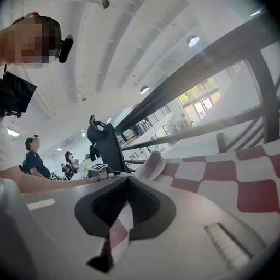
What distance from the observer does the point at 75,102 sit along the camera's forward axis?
127.19 inches

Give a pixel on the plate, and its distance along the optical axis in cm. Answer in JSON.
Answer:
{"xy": [161, 168], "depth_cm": 34.5}

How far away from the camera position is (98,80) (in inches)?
124.12

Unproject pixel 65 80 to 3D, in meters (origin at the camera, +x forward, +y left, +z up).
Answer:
(1.936, 2.719, 2.295)

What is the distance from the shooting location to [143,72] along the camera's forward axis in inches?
168.80

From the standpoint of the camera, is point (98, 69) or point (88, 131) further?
point (98, 69)

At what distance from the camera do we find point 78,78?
86.26 inches

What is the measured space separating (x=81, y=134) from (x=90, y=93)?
2.445 metres

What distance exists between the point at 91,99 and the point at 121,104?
175.1 cm

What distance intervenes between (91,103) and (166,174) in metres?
4.807

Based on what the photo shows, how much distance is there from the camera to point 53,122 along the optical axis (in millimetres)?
2693

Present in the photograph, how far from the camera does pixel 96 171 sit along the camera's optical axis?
0.305 meters

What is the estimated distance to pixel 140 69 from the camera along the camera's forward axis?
3.913 m

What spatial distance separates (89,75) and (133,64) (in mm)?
2334

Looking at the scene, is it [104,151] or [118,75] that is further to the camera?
[118,75]

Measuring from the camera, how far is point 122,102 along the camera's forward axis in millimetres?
4626

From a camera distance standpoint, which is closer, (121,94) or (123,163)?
(123,163)

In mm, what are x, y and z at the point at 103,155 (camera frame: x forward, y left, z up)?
(752, 353, -150)
